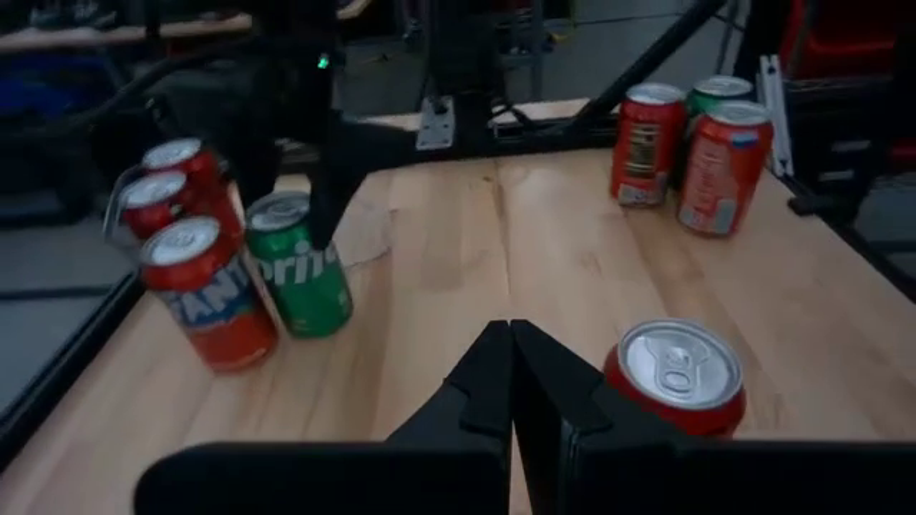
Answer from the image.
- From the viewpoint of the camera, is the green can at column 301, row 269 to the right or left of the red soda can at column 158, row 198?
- right
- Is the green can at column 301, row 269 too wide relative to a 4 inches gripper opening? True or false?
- false
